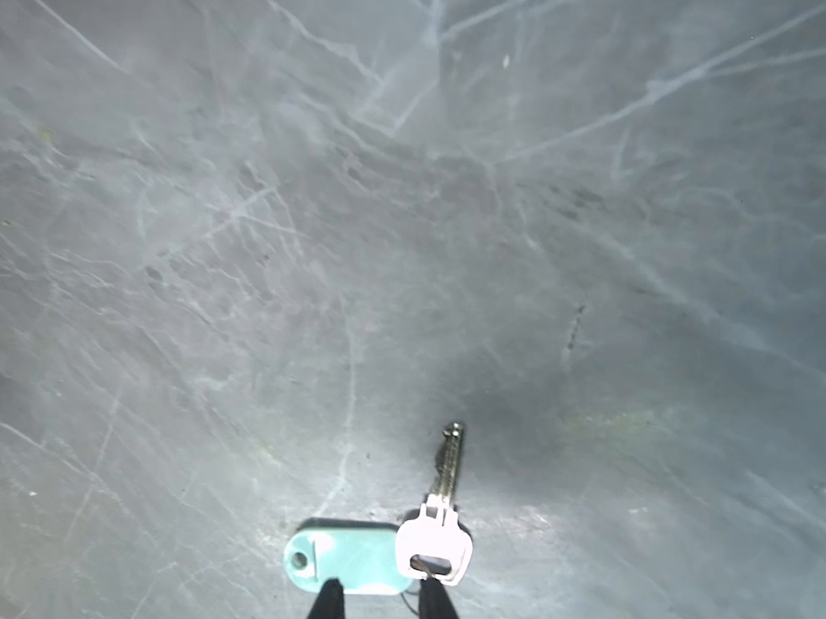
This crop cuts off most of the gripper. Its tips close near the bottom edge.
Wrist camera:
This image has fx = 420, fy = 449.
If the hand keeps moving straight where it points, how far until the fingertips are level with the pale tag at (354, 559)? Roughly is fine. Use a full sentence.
The pale tag at (354, 559) lies ahead of the gripper tips, along the gripper axis, by 43 millimeters.
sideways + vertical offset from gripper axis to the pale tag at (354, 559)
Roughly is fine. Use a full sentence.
Aligning the claw with the pale tag at (354, 559) in the gripper frame takes 11 millimeters to the left and 38 millimeters down.
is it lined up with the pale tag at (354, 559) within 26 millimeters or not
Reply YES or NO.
NO
